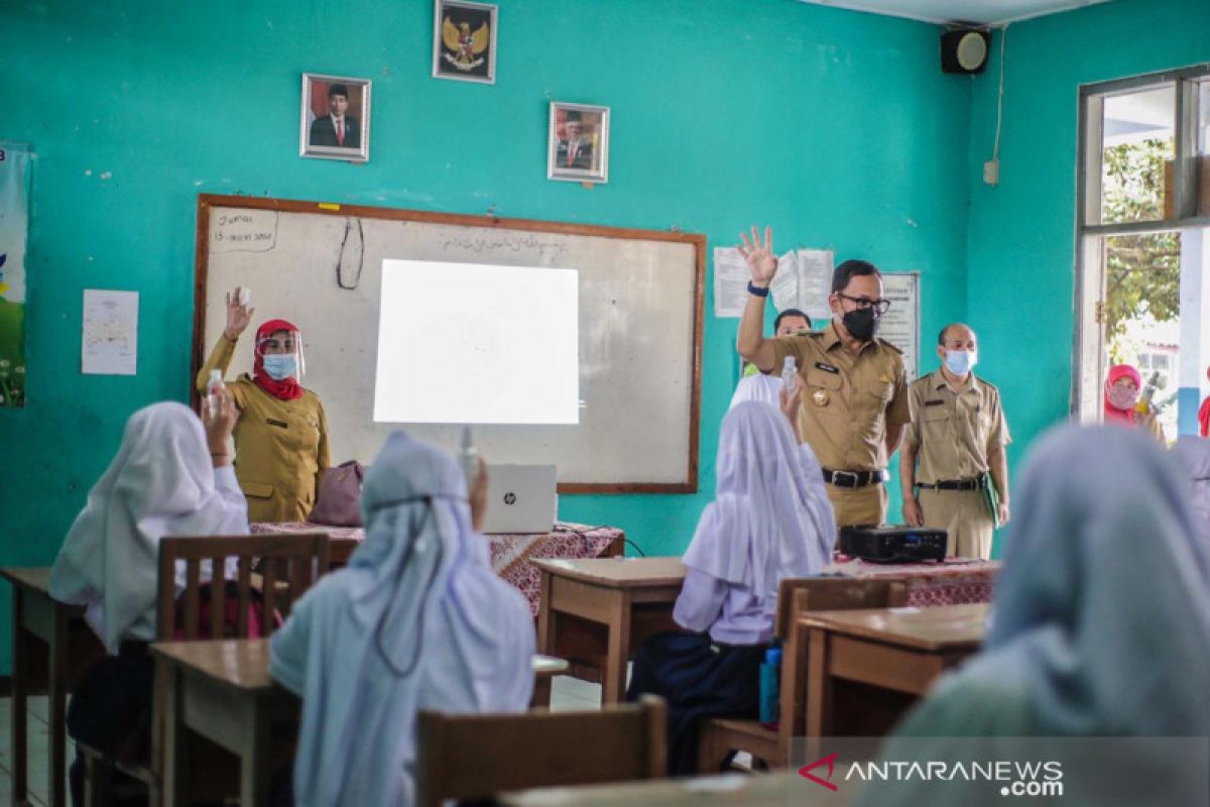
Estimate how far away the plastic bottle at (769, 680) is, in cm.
368.8
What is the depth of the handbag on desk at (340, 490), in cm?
549.6
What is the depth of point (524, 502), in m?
5.520
